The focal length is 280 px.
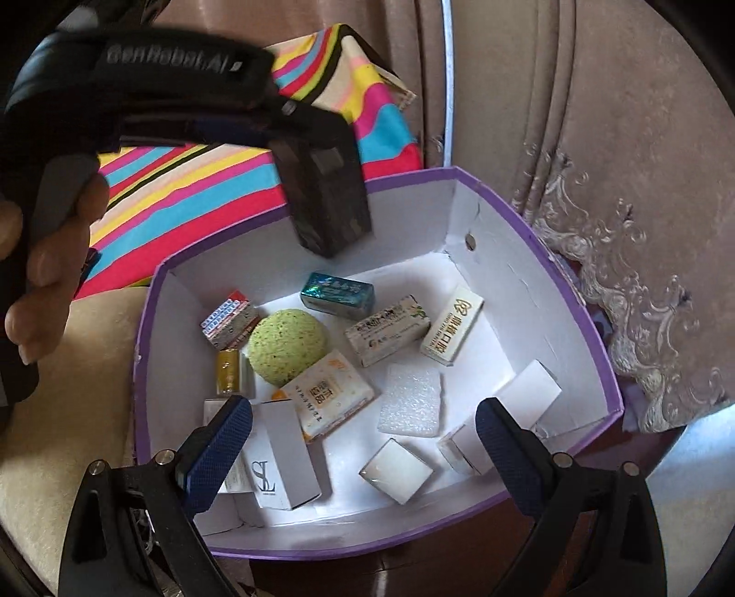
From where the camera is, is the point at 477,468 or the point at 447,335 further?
the point at 447,335

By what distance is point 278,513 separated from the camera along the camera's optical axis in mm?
192

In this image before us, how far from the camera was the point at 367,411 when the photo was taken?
0.756 feet

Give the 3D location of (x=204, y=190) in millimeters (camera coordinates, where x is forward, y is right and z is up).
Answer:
(279, -192, 151)

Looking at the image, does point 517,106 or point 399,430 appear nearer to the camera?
point 399,430

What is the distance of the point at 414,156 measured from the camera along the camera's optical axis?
0.240m

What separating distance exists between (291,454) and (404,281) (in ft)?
0.657

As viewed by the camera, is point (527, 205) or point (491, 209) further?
point (527, 205)

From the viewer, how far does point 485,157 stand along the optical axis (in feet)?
2.298

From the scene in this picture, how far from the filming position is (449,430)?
217mm

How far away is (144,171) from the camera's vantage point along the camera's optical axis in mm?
412

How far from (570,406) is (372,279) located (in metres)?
0.226

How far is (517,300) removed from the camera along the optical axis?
0.679ft

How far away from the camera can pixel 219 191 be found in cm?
26.8

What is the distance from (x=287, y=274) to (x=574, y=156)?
78.0 cm

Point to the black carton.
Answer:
(329, 202)

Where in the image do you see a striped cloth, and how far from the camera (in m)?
(193, 193), 0.281 m

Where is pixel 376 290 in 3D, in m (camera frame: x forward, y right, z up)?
(0.294, 0.014, 0.025)

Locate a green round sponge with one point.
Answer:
(289,346)

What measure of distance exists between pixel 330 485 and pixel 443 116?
74.6cm

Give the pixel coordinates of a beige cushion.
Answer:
[69,413]
